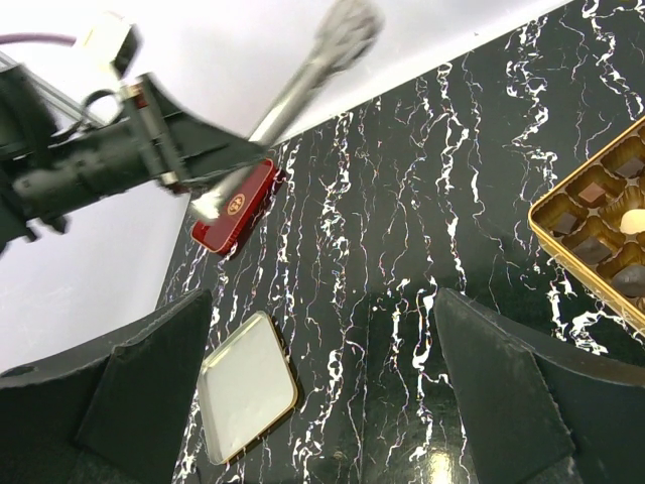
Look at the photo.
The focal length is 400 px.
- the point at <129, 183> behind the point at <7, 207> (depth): 4.6 cm.
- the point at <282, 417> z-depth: 56.9 cm.
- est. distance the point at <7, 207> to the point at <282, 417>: 42.7 cm.
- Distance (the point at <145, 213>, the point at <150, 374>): 102.6 cm.
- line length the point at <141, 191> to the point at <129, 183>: 75.5 cm.
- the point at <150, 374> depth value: 9.9 cm.
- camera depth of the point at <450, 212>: 55.3 cm.
